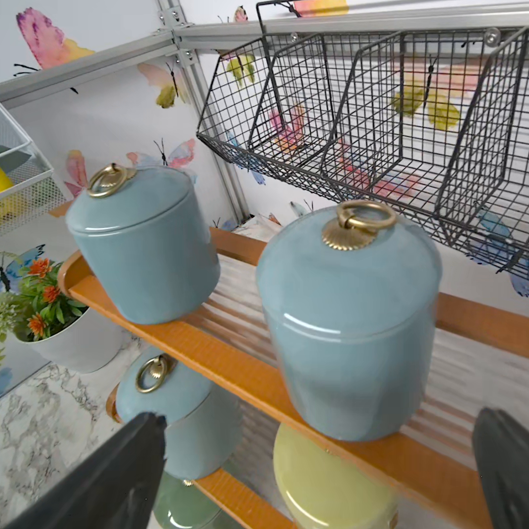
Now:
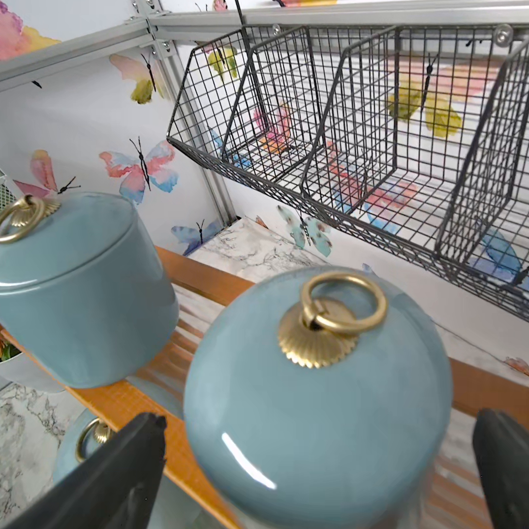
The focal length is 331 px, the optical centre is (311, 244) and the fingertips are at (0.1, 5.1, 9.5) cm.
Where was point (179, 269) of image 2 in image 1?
[216, 240]
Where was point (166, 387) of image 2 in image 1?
[210, 330]
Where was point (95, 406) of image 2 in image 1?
[157, 338]
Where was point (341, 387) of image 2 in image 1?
[365, 263]
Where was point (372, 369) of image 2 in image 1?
[387, 253]
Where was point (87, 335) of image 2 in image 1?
[154, 277]
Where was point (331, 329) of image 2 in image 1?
[359, 227]
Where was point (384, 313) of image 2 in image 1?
[394, 220]
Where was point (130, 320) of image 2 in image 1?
[186, 269]
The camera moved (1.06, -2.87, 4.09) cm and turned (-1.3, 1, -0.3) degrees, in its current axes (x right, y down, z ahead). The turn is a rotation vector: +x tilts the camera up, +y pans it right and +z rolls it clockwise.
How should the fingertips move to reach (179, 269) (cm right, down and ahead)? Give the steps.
In image 1: (216, 240)
Lens distortion: small
Without the rotation = (216, 240) rotated by (1.3, -1, 0.3) degrees = (210, 232)
Shift in y = 232 - 269 = -37 px
Pixels from centre = 232 - 244 = -12 px
Depth = (focal length × move down - pixels from centre × move ahead) / shift = (331 × (-2.87) - (-12) × 4.09) / (-37) = (-949.97 - (-49.08)) / (-37) = -900.89 / (-37) = 24.3 cm
Right of the camera ≈ -9.8 cm
Down from the camera ≈ 1.7 cm
From the fingertips = (right, down, depth) - fingertips = (-9.8, 1.7, 24.3) - (0.1, 5.1, 9.5) = (-9.9, -3.4, 14.8) cm
Would closing now pinch that exact spot? no
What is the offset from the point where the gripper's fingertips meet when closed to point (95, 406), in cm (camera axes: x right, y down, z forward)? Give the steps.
In image 1: (157, 338)
Lens distortion: small
Without the rotation = (157, 338) rotated by (1.3, -1, 0.3) degrees = (150, 330)
Shift in y = 330 - 406 = -76 px
Pixels from centre = 330 - 244 = 86 px
Depth = (focal length × move down - pixels from centre × move ahead) / shift = (331 × (-2.87) - 86 × 4.09) / (-76) = (-949.97 - 351.74) / (-76) = -1301.71 / (-76) = 17.1 cm
Right of the camera ≈ -11.2 cm
Down from the camera ≈ 7.9 cm
From the fingertips = (right, down, depth) - fingertips = (-11.2, 7.9, 17.1) - (0.1, 5.1, 9.5) = (-11.3, 2.8, 7.6) cm
Would closing now pinch that exact spot? no
